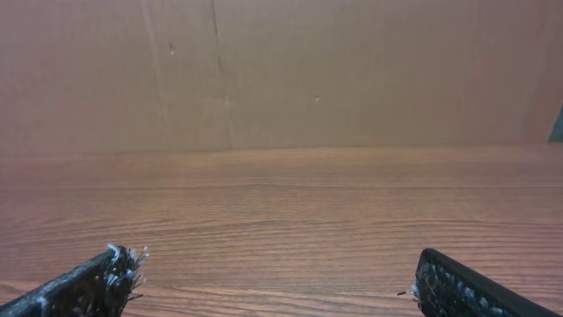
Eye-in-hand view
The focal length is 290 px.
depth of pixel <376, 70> 0.554 m, roughly.
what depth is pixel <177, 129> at It's 0.648 m away.
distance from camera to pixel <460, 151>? I'd say 0.566 m.
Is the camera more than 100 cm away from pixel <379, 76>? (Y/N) N
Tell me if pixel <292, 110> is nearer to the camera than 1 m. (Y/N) Y
